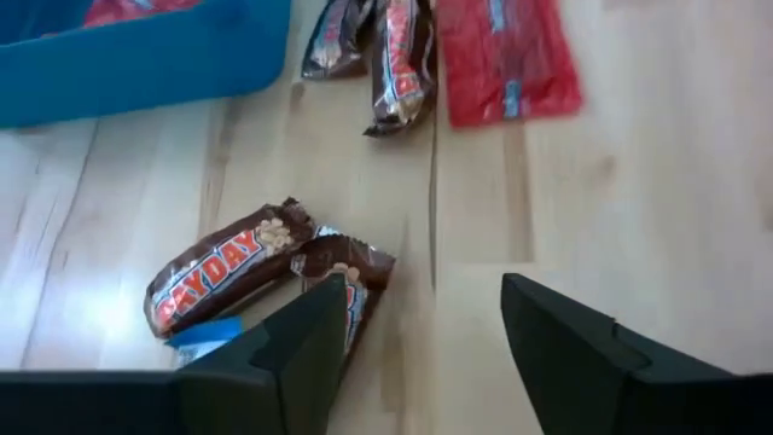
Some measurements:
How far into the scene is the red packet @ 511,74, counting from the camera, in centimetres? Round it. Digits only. 19
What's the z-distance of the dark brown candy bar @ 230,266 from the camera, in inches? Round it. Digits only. 7
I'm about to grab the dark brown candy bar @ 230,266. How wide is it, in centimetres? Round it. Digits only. 3
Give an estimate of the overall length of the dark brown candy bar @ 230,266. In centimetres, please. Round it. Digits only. 9
